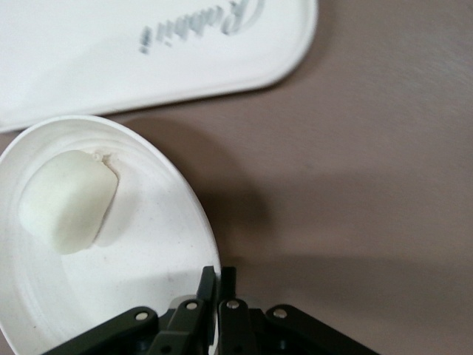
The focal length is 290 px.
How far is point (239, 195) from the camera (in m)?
0.18
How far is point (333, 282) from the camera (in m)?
0.16
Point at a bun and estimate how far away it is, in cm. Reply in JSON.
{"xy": [66, 200], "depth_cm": 16.2}
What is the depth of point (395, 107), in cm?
14.2
